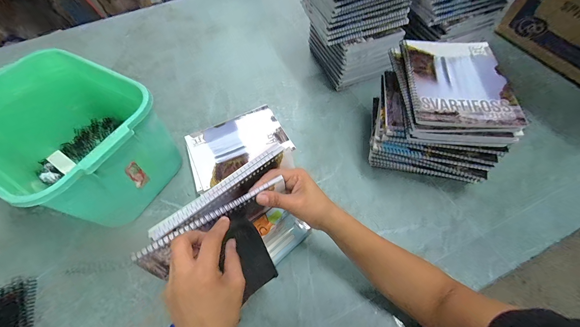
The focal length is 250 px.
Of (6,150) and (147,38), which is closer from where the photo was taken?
(6,150)

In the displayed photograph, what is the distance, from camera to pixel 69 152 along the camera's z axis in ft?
1.922

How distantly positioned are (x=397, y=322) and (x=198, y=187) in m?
0.410

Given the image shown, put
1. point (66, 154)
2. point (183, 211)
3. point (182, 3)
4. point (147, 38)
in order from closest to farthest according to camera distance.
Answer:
1. point (183, 211)
2. point (66, 154)
3. point (147, 38)
4. point (182, 3)

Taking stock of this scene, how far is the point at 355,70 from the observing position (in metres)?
0.603

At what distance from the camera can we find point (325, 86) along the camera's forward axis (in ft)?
2.183

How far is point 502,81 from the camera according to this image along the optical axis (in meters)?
0.396

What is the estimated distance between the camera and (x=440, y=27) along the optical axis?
594mm

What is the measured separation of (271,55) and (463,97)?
51.7 cm

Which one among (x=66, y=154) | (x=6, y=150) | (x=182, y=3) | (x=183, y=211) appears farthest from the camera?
(x=182, y=3)

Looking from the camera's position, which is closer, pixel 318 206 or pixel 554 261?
pixel 318 206

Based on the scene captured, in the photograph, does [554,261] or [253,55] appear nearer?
[554,261]

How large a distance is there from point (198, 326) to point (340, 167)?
0.382 m

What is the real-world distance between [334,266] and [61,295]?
475 millimetres

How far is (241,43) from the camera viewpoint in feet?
2.523

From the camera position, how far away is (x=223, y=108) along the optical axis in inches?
25.14

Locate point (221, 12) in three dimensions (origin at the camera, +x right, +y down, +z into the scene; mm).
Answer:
(-250, -549, 899)

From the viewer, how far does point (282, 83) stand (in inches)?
26.57

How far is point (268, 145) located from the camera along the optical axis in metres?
0.516

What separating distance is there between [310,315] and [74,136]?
0.676m

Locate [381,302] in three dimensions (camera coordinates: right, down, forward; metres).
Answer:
(0.147, 0.224, 0.398)

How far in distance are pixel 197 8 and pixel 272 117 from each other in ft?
2.226

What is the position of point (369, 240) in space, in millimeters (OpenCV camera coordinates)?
(111, 107, 344)
